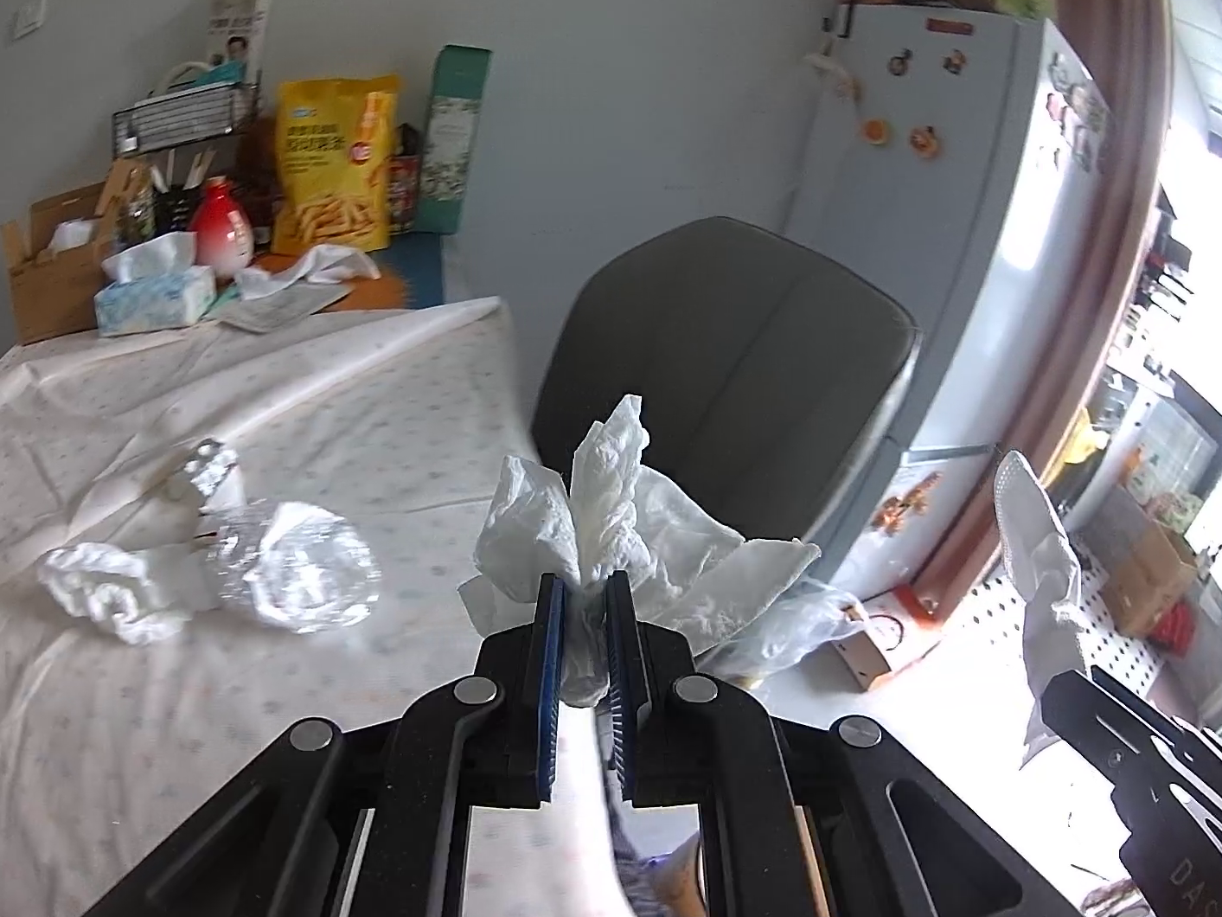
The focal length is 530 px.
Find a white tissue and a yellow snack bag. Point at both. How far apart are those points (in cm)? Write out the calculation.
White tissue: pixel (701, 581), depth ≈ 13.6 cm
Yellow snack bag: pixel (336, 129), depth ≈ 61.5 cm
Gap across the image ≈ 64.0 cm
Depth gap = 61.5 - 13.6 = 47.9 cm
Straight-line distance = √(gap across the image² + depth gap²) = √(64.0² + 47.9²) = 79.9 cm
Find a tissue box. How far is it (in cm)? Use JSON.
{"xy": [158, 300], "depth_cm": 43.2}
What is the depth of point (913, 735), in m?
0.970
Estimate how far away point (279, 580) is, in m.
0.232
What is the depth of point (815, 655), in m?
1.159
